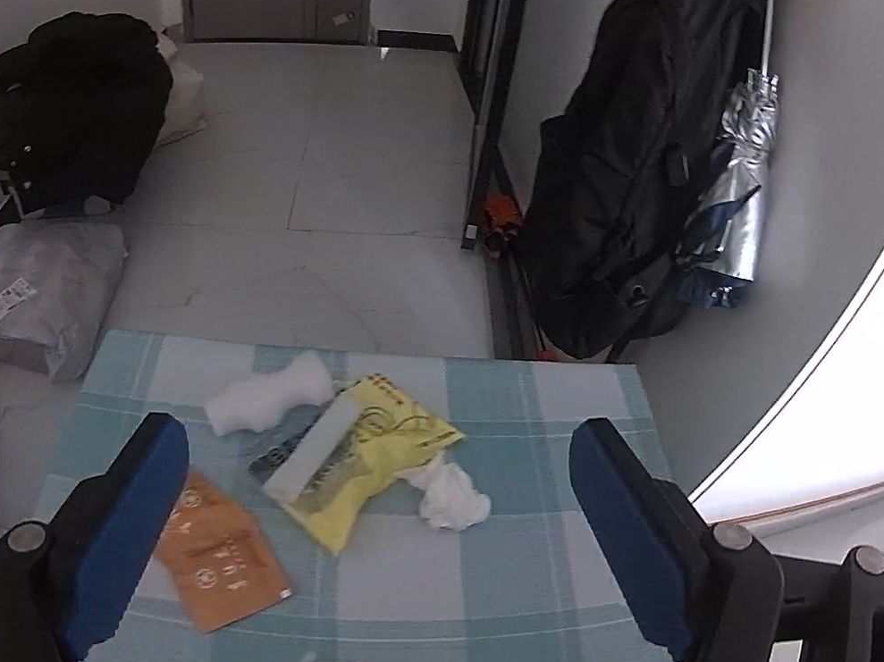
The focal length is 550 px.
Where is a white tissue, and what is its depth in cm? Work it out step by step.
Location: (253, 404)
Opposite edges: (210, 424), (327, 371)
Span in pixels = √((327 − 210)² + (424 − 371)²) = 128 px
Physical span ≈ 8.7 cm
Distance from the camera = focal length × physical span ÷ span in pixels = 550 × 8.7 ÷ 128 = 37.4 cm
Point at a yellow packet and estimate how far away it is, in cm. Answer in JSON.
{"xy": [398, 436], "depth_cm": 34.7}
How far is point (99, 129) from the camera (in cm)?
94.9
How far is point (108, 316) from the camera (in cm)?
98.6
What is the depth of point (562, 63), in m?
0.95
